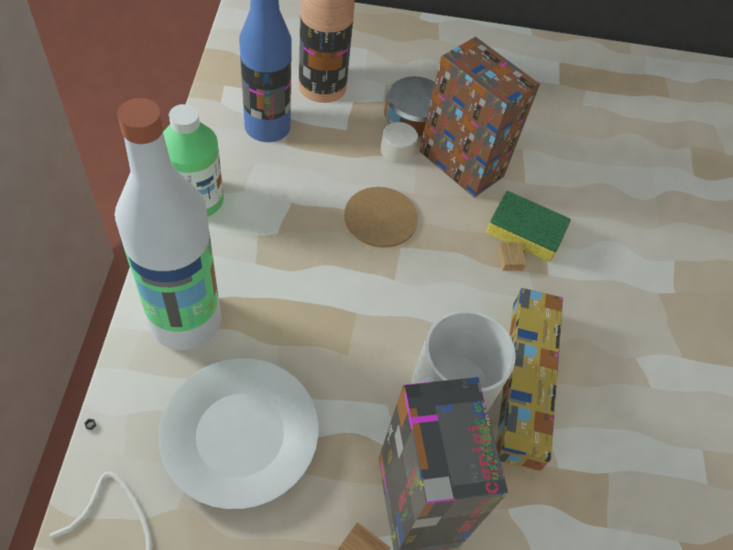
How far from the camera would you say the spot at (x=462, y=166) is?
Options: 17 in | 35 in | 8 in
35 in

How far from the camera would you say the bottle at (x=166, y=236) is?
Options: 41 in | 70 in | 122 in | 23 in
23 in

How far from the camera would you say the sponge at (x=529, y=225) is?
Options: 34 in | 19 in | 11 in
34 in

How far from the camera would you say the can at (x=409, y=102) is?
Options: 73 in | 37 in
37 in

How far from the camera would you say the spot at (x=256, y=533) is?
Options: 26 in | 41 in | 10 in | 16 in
26 in

